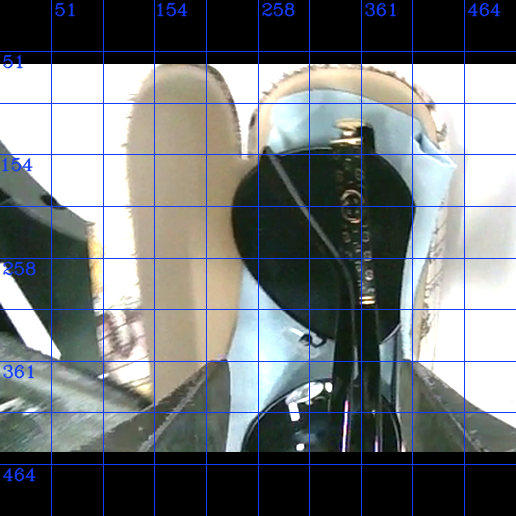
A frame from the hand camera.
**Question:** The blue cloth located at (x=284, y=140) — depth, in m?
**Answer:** Approx. 0.152 metres.

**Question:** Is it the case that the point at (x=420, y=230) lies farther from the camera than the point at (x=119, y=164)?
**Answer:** Yes.

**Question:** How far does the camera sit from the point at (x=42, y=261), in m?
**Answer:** Approx. 0.203 metres.

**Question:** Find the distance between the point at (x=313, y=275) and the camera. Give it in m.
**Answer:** Approx. 0.151 metres.

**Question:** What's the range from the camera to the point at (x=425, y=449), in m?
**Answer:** Approx. 0.107 metres.

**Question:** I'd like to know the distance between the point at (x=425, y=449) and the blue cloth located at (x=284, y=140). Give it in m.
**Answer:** Approx. 0.088 metres.

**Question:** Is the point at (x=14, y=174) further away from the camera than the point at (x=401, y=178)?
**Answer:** Yes.

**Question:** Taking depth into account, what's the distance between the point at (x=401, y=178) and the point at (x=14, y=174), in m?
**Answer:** Approx. 0.139 metres.

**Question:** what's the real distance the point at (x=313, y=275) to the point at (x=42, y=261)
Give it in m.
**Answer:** Approx. 0.104 metres.

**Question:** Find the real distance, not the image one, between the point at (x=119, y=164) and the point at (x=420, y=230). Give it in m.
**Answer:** Approx. 0.073 metres.

